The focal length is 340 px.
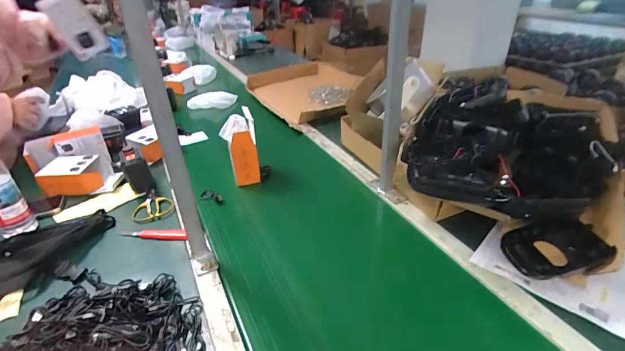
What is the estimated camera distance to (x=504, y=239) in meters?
0.573

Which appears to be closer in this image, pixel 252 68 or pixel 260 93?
pixel 260 93

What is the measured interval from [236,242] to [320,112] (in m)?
0.552

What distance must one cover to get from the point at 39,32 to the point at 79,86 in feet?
1.825

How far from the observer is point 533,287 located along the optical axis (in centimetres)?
56.8

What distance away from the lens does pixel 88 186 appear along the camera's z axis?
2.763 ft

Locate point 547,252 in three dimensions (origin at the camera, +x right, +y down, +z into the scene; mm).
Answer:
(393, 128, 570)

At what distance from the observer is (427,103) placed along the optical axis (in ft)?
2.763

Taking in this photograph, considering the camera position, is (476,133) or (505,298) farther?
(476,133)

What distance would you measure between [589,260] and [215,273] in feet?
1.988

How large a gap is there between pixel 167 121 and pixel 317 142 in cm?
61.4

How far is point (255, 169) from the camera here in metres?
0.855

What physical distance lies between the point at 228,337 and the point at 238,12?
2.208 metres

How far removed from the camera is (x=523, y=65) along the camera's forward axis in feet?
7.857

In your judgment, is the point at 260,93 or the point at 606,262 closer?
the point at 606,262

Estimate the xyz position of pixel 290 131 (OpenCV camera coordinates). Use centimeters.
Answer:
(-7.3, -14.4, 111.8)

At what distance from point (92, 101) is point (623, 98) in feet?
8.748

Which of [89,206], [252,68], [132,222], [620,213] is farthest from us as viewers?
[252,68]

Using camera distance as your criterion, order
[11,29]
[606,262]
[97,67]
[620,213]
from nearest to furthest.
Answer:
[606,262] → [620,213] → [11,29] → [97,67]

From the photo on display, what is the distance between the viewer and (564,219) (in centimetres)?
57.8

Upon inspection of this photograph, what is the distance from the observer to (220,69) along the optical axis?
6.447 ft

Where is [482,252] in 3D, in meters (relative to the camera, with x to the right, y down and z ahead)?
(0.316, 0.144, 0.636)

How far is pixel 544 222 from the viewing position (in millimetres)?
569
